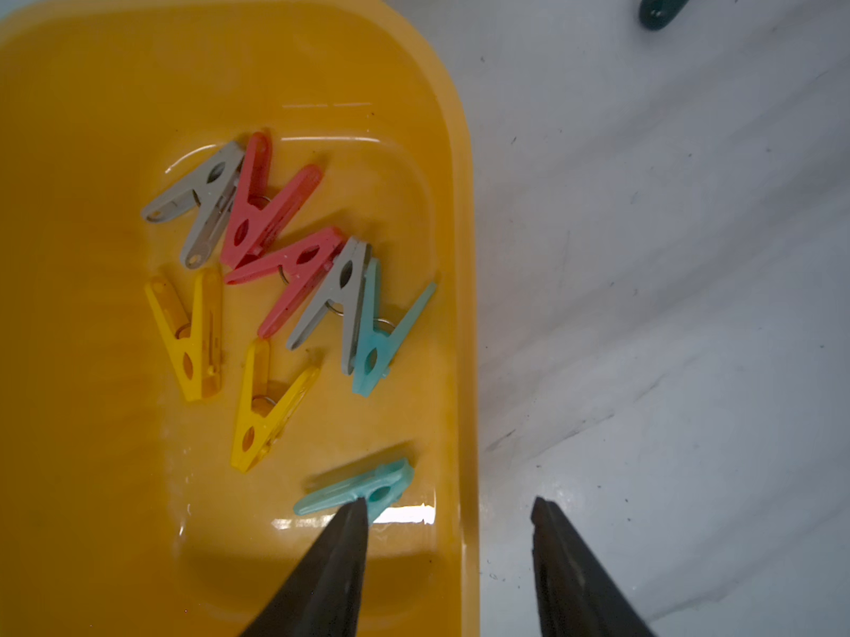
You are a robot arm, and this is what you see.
The teal clothespin seen at (383, 485) — depth? Roughly is fine. approx. 0.16 m
how much sideways and how much vertical for the gripper to target the yellow clothespin seen at (192, 335)
Roughly is fine. left 0.12 m, then up 0.01 m
can u tell if the teal clothespin seen at (383, 485) is left or right of gripper left
How far must the end effector move forward until its tips are level with the yellow clothespin seen at (192, 335)? Roughly is fine. approx. 0.08 m
